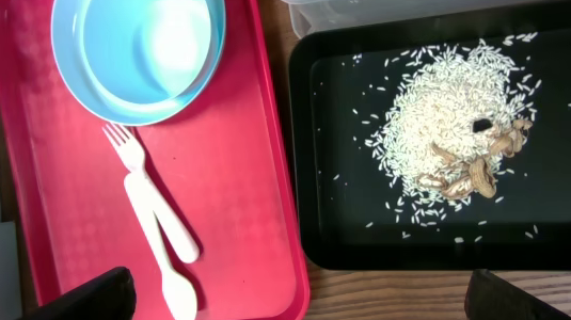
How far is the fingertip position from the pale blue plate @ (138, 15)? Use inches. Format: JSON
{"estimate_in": 13.1}
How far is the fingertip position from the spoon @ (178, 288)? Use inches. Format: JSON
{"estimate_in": 11.1}
